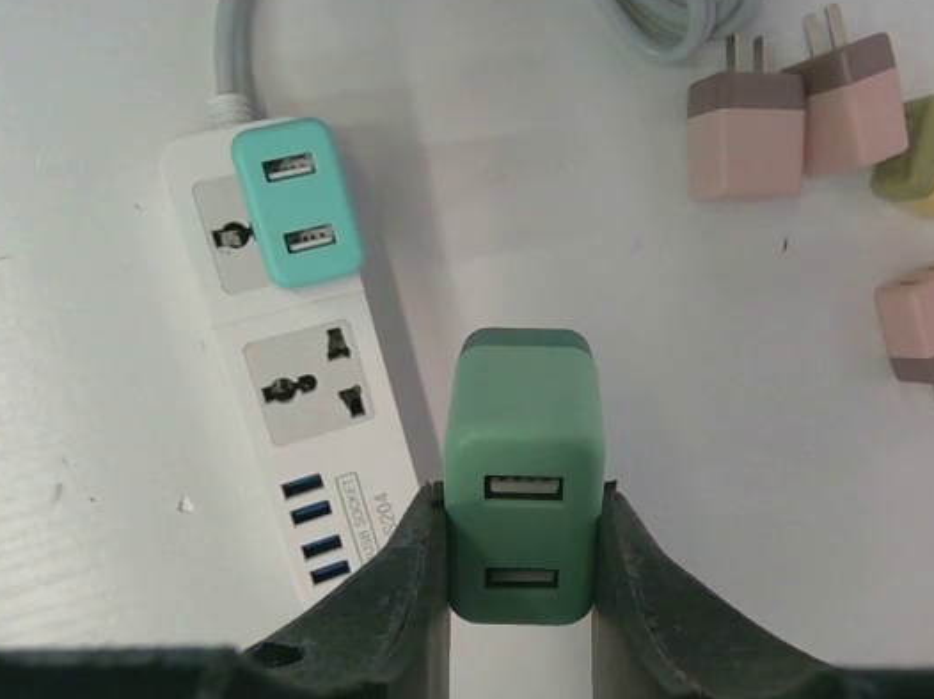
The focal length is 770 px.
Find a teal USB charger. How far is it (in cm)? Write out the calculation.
Location: (293, 180)
Opposite edges: (276, 123), (321, 282)
Apparent span = sqrt((321 - 276)^2 + (282 - 123)^2) = 165 px
True span ≈ 4.0 cm
Depth = focal length * true span / apparent span = 770 * 4.0 / 165 = 18.7 cm
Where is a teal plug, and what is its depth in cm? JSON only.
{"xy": [522, 490], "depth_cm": 12.4}
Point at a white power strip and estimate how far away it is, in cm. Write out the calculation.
Location: (297, 343)
Opposite edges: (230, 378), (376, 333)
Apparent span = sqrt((376 - 230)^2 + (378 - 333)^2) = 153 px
True span ≈ 4.7 cm
Depth = focal length * true span / apparent span = 770 * 4.7 / 153 = 23.7 cm
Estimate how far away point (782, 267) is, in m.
0.332
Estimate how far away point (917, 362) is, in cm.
34.1
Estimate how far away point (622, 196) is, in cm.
30.2
